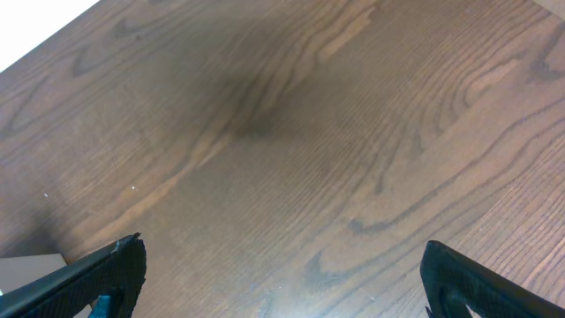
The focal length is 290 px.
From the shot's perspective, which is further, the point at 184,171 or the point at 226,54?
the point at 226,54

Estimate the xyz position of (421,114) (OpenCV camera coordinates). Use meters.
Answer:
(0.185, -0.056, 0.372)

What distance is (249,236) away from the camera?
350 mm

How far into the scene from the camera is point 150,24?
0.453 m

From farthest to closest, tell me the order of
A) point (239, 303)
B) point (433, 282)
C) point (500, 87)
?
point (500, 87) > point (239, 303) > point (433, 282)

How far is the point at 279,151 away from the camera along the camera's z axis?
1.233ft

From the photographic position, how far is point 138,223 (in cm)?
36.8

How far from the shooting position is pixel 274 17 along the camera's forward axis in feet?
1.425

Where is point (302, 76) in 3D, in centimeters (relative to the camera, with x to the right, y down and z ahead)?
(3.2, -11.4, 40.2)

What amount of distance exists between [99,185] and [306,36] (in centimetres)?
35.9

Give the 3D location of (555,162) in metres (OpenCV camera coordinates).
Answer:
(0.331, 0.006, 0.340)

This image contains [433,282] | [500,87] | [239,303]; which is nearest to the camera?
[433,282]

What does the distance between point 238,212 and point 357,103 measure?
0.691ft

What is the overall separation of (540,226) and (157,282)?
1.485 feet

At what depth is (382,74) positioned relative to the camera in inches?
15.43

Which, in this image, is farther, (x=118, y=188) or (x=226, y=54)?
(x=226, y=54)

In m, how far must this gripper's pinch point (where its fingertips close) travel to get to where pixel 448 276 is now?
0.050

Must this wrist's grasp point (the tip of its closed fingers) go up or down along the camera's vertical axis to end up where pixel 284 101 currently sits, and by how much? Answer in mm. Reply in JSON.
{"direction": "up", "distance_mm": 113}

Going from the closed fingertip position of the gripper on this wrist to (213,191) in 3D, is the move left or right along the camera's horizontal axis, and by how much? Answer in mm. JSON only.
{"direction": "left", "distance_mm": 86}

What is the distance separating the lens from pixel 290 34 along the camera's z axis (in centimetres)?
42.3

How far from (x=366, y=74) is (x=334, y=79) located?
0.045 m

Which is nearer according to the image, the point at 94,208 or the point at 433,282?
the point at 433,282

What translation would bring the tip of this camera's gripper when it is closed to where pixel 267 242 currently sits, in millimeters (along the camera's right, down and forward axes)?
(-14, 68, 252)

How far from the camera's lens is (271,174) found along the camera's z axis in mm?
368

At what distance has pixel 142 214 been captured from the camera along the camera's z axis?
371 millimetres

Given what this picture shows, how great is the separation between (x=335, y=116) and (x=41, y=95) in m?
0.443
